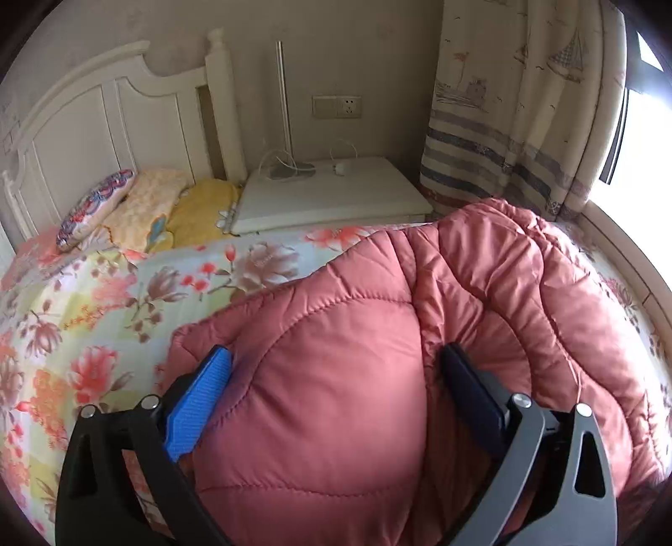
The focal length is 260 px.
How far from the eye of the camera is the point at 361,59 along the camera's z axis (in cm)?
64.4

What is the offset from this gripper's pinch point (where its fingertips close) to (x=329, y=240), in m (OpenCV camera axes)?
(-0.006, -0.075, 0.156)

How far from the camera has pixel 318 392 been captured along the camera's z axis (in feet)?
0.283

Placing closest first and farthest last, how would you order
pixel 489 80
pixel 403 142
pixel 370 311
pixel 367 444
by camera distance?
pixel 367 444 → pixel 370 311 → pixel 489 80 → pixel 403 142

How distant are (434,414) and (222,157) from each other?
0.925m

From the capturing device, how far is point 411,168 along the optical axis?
945mm

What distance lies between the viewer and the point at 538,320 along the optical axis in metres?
0.092

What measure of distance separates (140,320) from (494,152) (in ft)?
2.587

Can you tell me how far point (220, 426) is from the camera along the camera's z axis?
3.24 inches

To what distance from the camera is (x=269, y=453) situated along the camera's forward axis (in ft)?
0.244

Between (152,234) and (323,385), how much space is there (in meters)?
0.700

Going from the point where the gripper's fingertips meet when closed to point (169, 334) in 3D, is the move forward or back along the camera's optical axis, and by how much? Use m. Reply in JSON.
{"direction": "forward", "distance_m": 0.069}

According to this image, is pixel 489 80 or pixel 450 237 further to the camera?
pixel 489 80

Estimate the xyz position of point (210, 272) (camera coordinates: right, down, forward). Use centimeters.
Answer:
(-13.2, -0.5, 25.6)

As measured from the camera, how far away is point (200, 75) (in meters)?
0.555

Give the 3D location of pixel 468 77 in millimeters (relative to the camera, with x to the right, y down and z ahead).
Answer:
(355, -531, 469)

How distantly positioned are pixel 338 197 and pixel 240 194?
12.49 inches

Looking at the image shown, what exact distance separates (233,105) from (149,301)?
0.733m

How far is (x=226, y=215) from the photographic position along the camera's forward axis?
0.654 meters

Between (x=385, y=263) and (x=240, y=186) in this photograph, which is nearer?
(x=385, y=263)

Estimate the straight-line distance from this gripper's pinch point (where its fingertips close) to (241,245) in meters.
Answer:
0.203

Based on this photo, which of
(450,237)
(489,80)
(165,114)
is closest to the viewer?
(450,237)

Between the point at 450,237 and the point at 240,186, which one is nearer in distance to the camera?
the point at 450,237

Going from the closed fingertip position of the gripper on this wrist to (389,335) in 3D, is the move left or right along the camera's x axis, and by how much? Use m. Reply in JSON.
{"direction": "right", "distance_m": 0.023}

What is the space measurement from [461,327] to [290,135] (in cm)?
85.3

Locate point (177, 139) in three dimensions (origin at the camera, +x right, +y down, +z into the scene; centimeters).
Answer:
(-54.3, -47.6, 68.4)

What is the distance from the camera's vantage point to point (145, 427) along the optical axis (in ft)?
0.171
